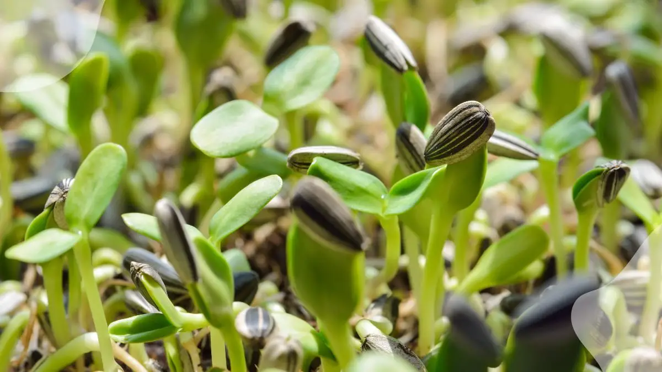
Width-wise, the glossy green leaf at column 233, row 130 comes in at 0.8 cm.
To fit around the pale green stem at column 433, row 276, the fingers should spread 0.3 cm.
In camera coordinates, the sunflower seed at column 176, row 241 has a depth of 12.2 cm.
